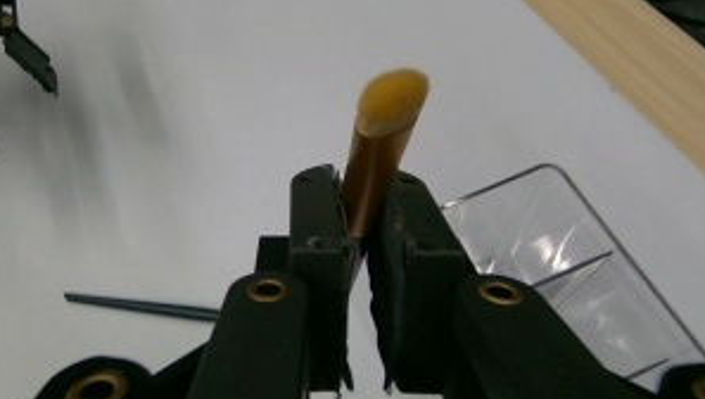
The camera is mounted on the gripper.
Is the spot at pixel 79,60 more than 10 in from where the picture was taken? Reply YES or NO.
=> YES
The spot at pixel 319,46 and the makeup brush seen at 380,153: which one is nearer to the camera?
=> makeup brush seen at 380,153
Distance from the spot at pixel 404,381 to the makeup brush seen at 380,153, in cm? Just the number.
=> 3.6
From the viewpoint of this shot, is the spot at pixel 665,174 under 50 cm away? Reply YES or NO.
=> YES
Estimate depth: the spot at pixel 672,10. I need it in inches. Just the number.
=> 51.4
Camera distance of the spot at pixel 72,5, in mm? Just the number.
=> 441
